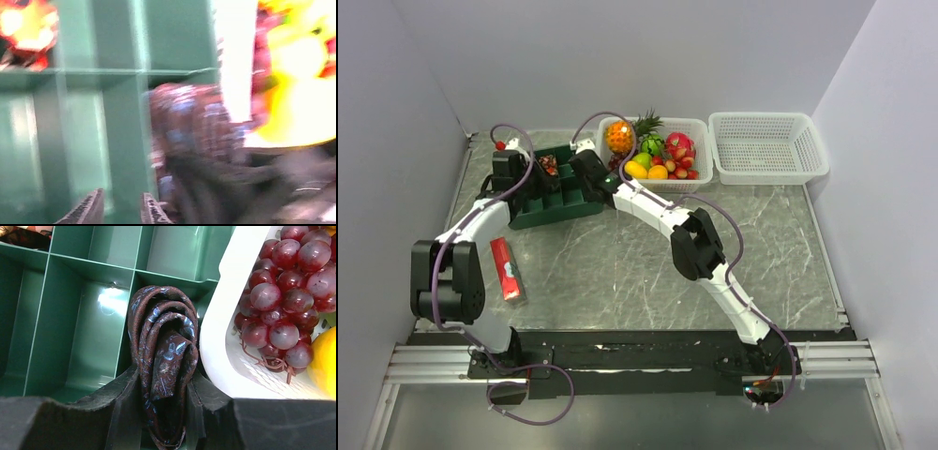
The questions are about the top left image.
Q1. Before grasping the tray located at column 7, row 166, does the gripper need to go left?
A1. Yes.

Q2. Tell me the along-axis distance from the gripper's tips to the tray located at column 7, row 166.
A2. Approximately 3 inches.

